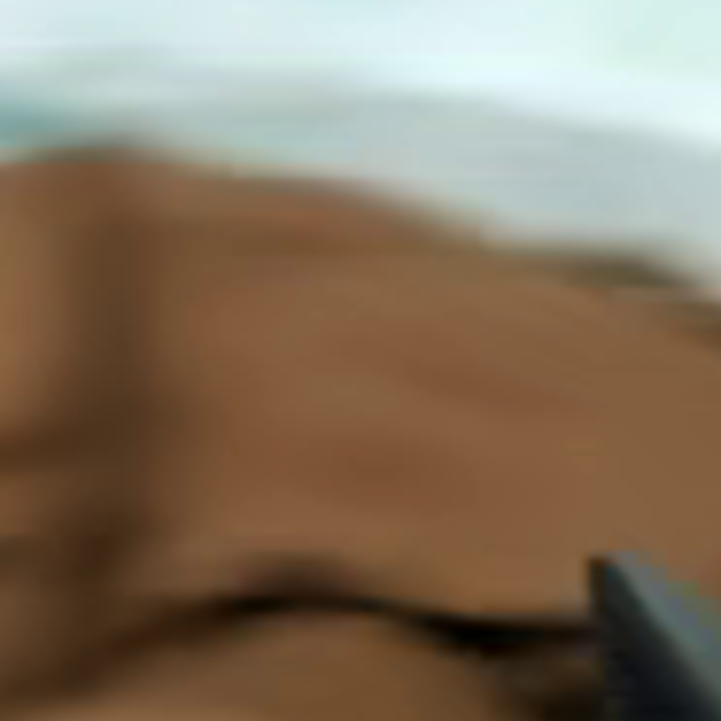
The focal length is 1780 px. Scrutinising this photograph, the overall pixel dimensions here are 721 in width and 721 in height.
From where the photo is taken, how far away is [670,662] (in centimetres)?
17.5

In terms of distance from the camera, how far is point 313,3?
1.341ft

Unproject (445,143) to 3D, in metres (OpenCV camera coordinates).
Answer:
(0.019, -0.048, 0.391)

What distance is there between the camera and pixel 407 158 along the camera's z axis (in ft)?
1.301

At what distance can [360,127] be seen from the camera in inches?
15.87

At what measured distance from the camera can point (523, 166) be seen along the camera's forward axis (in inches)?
15.00

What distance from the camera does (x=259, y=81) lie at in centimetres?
41.8

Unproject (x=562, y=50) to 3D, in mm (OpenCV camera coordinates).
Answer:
(42, -65, 375)

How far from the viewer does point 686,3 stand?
1.178 ft

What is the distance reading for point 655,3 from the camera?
363 mm

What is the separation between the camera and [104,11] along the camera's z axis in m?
0.443
